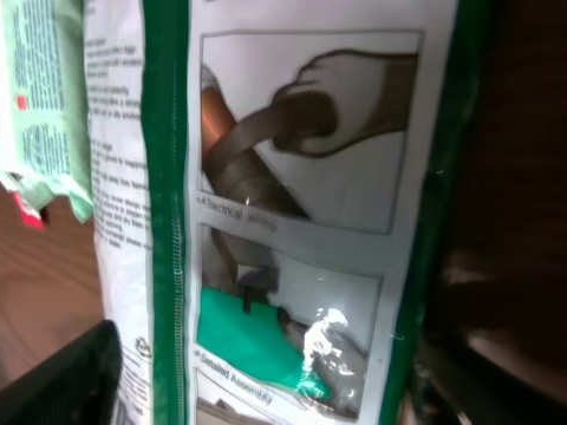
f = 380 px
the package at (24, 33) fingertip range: 0.138 m.
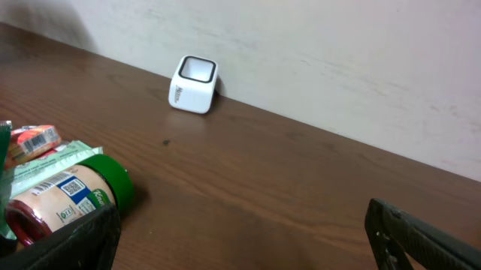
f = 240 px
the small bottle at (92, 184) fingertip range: 0.185 m.
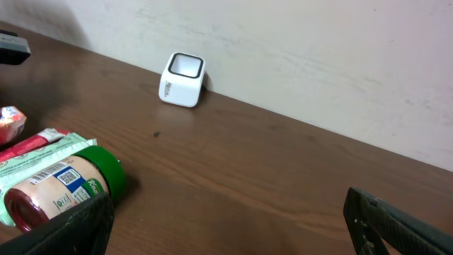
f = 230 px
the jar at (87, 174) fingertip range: 0.183 m.
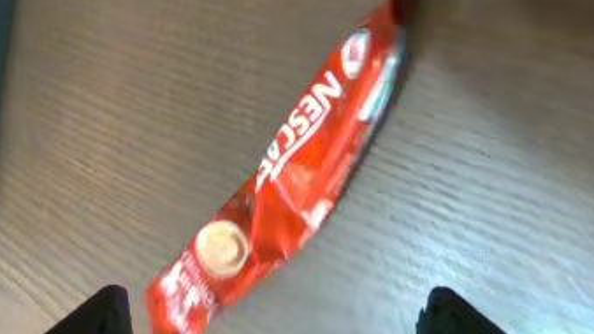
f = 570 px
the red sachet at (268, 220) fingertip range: 0.083 m.
